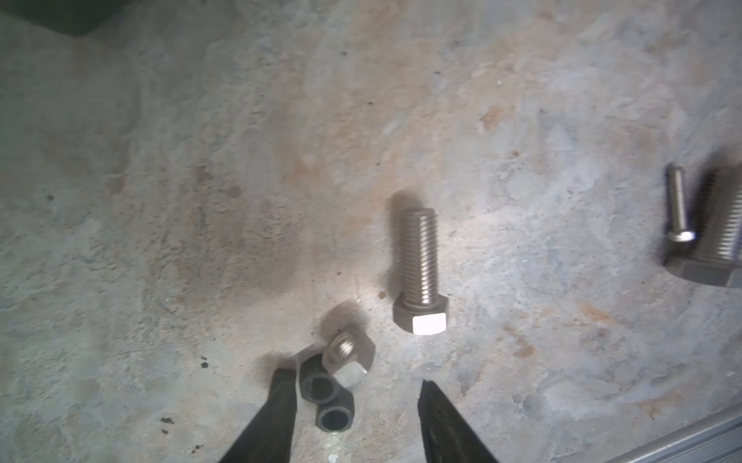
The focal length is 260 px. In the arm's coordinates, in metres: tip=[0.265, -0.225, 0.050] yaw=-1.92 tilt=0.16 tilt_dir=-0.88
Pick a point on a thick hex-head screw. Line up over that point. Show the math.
Thick hex-head screw: at (421, 306)
Going straight down, the gripper lands at: (349, 319)
Offset right in the image ≈ 0.033 m
Offset up in the image ≈ 0.014 m
Image right, in the arm's axes = (cos(yaw), sin(yaw)) = (cos(-1.92), sin(-1.92)) = (-0.342, -0.940)
Image up, in the arm's axes = (-sin(yaw), cos(yaw)) = (0.940, -0.342)
Move = offset right * image right + offset up * image up = 0.033 * (-0.342, -0.940) + 0.014 * (0.940, -0.342) = (0.002, -0.036) m
Goal = tip + move = (0.265, -0.225) + (0.002, -0.036) = (0.267, -0.261) m
Length of the move = sqrt(0.002^2 + (-0.036)^2) = 0.036 m
Lined up before moving (within 0.02 m)? 0.036 >= 0.02, so no
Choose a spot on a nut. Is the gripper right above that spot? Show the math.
Nut: at (351, 349)
Going straight down, the gripper lands at: (349, 319)
Offset right in the image ≈ 0.002 m
Offset up in the image ≈ -0.010 m
Image right, in the arm's axes = (cos(yaw), sin(yaw)) = (cos(-1.92), sin(-1.92)) = (-0.342, -0.940)
Image up, in the arm's axes = (-sin(yaw), cos(yaw)) = (0.940, -0.342)
Move = offset right * image right + offset up * image up = 0.002 * (-0.342, -0.940) + (-0.010) * (0.940, -0.342) = (-0.010, 0.002) m
Goal = tip + move = (0.265, -0.225) + (-0.010, 0.002) = (0.255, -0.223) m
Length of the move = sqrt((-0.010)^2 + 0.002^2) = 0.010 m
Lined up (within 0.02 m)? 0.010 < 0.02, so yes
